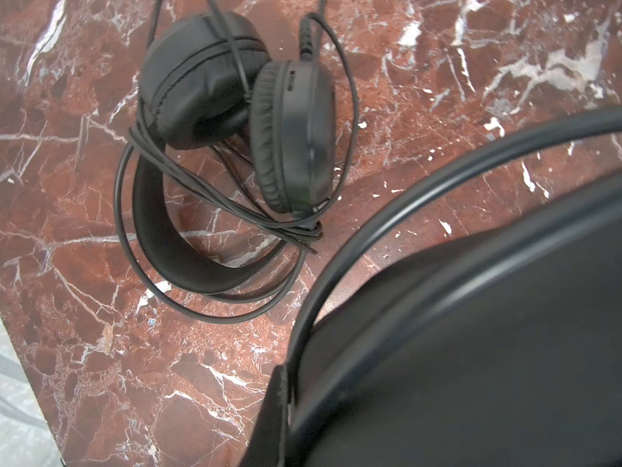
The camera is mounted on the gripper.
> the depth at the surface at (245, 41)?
~168 mm
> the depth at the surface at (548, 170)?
~230 mm
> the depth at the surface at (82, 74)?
~267 mm
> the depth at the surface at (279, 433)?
~64 mm
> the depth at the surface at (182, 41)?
~155 mm
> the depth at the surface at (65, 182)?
~282 mm
